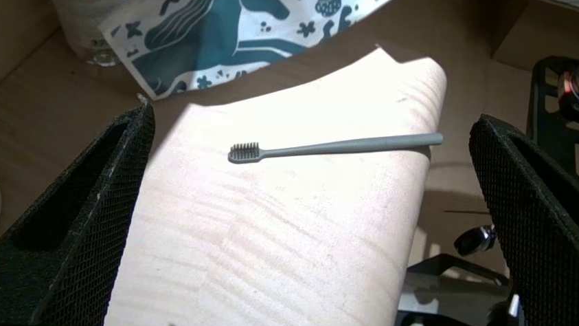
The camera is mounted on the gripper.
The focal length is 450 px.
Find the depth of point (288, 190). Reply in plain English. The distance from the camera to point (288, 190) is 13.6in.
Judging by depth only, is point (187, 313) nearer to the viewer than point (86, 60)? (Y/N) Y
What's the depth of point (40, 1) in this frame? Reply in plain English. Point (40, 1) is at a depth of 14.6in.
Of point (288, 311) and point (82, 304), which sits deeper in the scene? Reply in plain English. Of the two, point (288, 311) and point (82, 304), the farther is point (288, 311).
How much distance separates the camera from point (216, 124)? Reply in plain English. Point (216, 124) appears at a camera distance of 14.5in.
Compute the norm of the vector from point (288, 190) to point (216, 124). Reply in plain English. Straight-line distance, point (288, 190) to point (216, 124): 3.3in.
